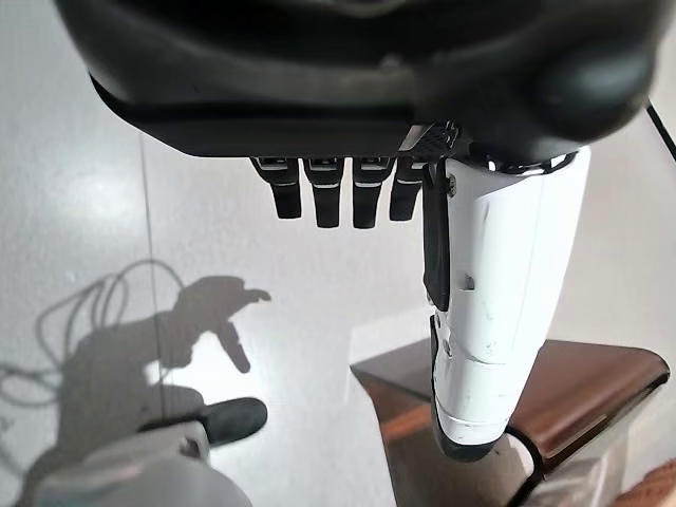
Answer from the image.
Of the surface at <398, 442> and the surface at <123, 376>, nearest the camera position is the surface at <123, 376>.
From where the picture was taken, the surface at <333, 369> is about 24.0 inches away.
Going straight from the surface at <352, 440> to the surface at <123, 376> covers 15.1 inches.
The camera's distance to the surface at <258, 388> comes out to 22.2 inches.
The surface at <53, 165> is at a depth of 21.6 inches.
